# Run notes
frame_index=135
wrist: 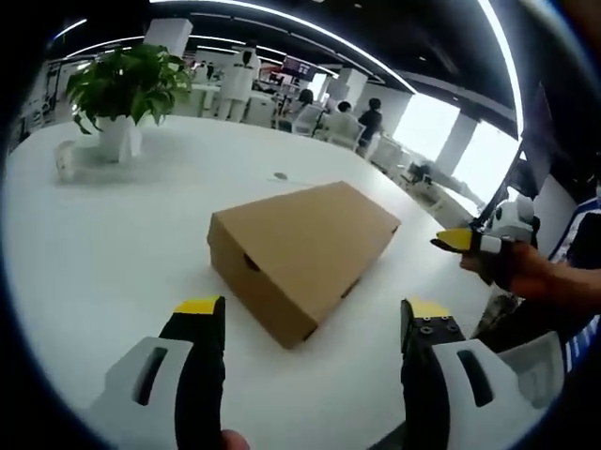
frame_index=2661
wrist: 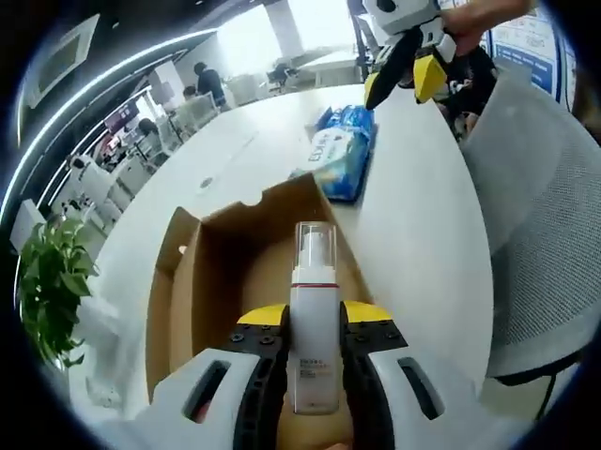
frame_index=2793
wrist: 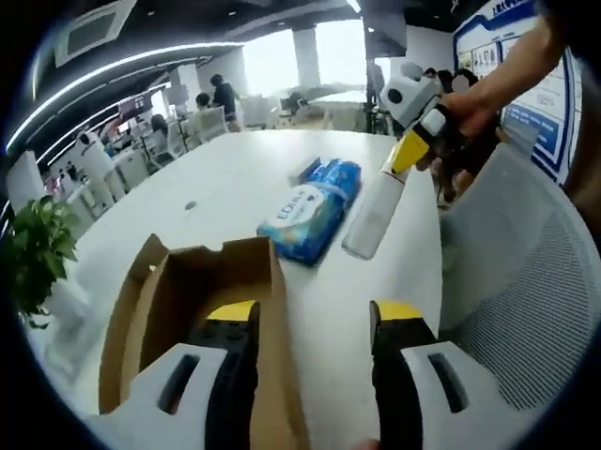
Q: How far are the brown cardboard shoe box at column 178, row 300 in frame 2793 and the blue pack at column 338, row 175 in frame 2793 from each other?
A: approx. 368 millimeters
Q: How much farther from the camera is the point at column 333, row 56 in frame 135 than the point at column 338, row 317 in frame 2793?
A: 4351 millimeters
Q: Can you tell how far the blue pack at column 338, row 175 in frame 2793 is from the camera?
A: approx. 405 millimeters
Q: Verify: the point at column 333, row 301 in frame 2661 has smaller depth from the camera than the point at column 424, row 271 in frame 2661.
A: yes
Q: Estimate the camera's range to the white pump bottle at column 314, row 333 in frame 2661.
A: approx. 89 millimeters
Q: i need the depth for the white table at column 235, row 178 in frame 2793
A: approx. 573 millimeters
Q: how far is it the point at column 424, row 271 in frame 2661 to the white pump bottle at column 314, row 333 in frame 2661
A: approx. 174 millimeters
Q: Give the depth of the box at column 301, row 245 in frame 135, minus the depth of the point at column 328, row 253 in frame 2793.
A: -117 millimeters
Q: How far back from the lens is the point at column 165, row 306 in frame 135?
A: approx. 167 millimeters
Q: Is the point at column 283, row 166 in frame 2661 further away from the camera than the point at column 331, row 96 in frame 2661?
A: no
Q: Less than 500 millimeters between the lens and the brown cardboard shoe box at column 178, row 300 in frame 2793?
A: yes
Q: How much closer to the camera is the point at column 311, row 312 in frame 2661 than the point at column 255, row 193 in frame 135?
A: 327 millimeters
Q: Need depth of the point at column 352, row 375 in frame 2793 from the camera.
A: approx. 169 millimeters
